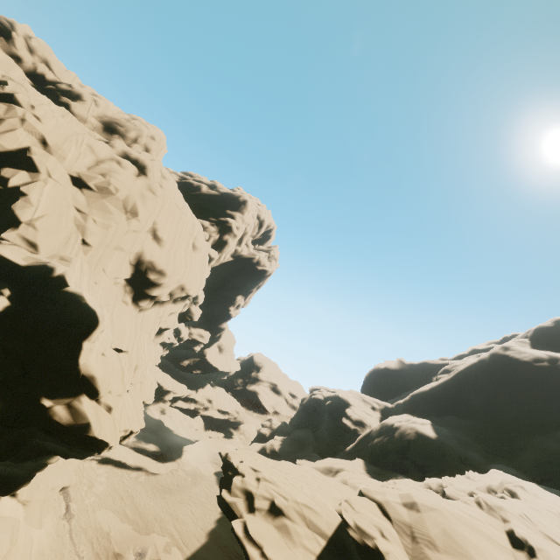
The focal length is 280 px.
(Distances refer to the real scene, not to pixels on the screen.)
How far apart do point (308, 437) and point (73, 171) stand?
4980 cm

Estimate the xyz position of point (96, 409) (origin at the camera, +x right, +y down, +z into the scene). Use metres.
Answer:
(-7.55, 5.32, 11.54)

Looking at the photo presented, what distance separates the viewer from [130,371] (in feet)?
64.6

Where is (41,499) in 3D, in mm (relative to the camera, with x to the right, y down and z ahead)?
(-22646, 20818, 26594)

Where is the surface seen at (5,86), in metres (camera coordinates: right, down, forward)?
(-18.75, -13.25, 19.14)

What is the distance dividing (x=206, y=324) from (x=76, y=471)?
99.7 ft

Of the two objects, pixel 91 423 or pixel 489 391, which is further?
pixel 489 391

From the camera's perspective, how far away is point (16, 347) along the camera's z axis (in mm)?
10398

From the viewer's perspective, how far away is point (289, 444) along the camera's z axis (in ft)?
153

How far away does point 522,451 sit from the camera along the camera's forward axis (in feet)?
112

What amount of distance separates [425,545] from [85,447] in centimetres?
1517

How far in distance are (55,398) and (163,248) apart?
1507cm

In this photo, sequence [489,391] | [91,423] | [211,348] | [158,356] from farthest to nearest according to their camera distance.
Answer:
[211,348] → [489,391] → [158,356] → [91,423]

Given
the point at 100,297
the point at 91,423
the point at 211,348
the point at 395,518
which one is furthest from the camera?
the point at 211,348

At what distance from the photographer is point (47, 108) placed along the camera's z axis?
69.8 ft

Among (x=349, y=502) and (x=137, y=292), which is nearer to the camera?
(x=349, y=502)

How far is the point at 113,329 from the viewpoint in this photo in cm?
1869

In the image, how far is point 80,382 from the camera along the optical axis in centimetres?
1150

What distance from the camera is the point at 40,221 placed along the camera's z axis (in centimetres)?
1432

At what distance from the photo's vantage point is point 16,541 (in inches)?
872

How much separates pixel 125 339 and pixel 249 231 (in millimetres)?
36130

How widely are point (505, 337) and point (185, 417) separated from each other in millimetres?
70600
